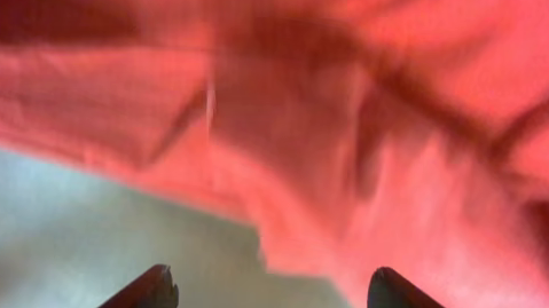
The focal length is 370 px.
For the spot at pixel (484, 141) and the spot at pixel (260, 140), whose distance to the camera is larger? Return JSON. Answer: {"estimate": "spot at pixel (260, 140)"}
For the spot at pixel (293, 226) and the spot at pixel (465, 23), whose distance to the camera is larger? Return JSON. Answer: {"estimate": "spot at pixel (293, 226)"}
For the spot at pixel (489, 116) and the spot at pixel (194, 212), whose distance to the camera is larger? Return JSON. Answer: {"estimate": "spot at pixel (194, 212)"}
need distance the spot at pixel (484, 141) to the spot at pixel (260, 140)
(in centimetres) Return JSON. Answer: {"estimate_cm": 11.1}
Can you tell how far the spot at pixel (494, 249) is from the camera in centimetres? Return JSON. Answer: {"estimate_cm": 18.3}
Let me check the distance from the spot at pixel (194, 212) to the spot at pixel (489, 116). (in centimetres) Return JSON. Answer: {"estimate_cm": 17.2}
